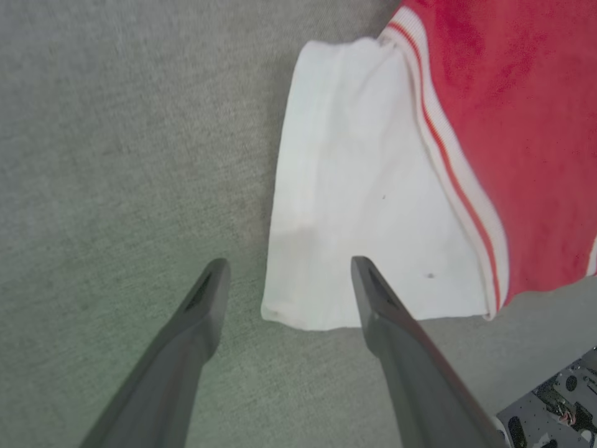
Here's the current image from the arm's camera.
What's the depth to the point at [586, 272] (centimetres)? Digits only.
18.0
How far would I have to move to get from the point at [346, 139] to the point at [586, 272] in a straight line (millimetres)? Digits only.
173
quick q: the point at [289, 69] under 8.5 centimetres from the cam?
No.
